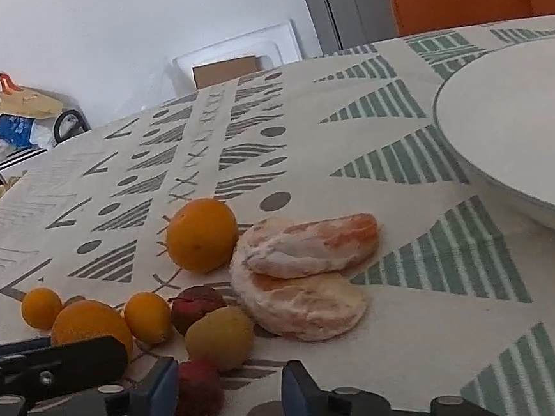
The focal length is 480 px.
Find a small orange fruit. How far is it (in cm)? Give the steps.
Location: (147, 316)
Endpoints: (139, 292), (159, 344)
Span in the image = √((159 - 139)² + (344 - 292)²) = 56 px
Real span ≈ 2.6 cm
Distance from the camera = focal length × real span / span in the image = 480 × 2.6 / 56 = 22.3 cm
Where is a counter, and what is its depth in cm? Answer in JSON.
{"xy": [502, 344], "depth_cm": 15.1}
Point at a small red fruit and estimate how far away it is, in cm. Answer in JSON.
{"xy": [197, 391], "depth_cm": 17.0}
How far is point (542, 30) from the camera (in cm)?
33.9
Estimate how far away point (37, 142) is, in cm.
169.7
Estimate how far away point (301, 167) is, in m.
0.289
